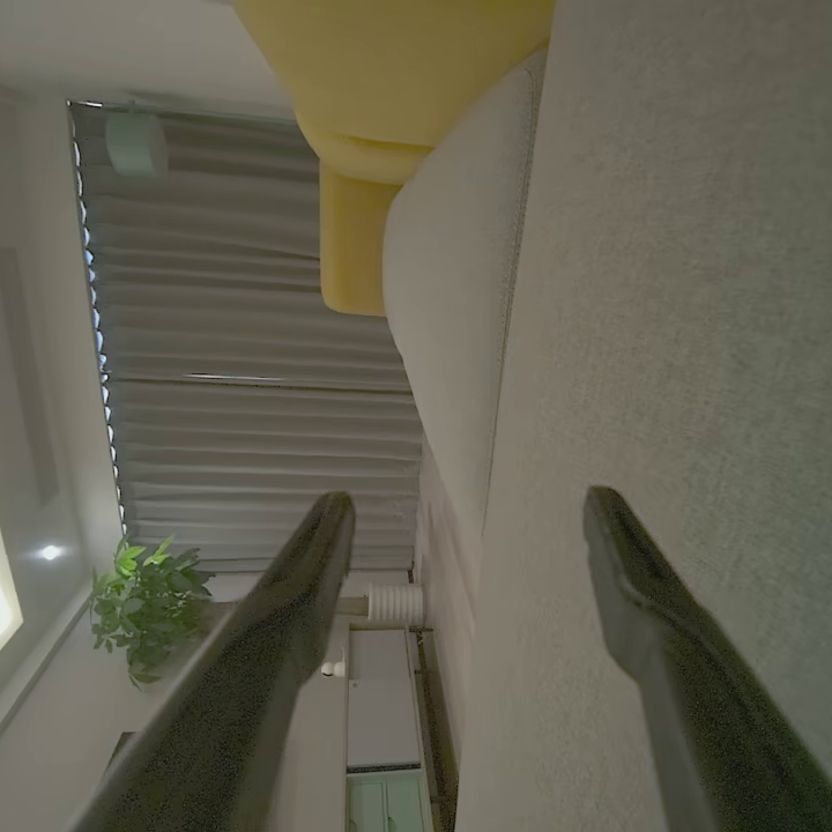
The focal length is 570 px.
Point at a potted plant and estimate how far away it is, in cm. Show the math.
Position in the image: (149, 596)
Opposite edges: (105, 648), (194, 548)
Apparent size = sqrt((194 - 105)**2 + (648 - 548)**2) = 134 px
True size ~ 76.7 cm
Distance from the camera = focal length * true size / apparent size = 570 * 76.7 / 134 = 326.3 cm
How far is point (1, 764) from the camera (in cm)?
267.9
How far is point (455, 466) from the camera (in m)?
0.73
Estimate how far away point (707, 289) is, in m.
0.17
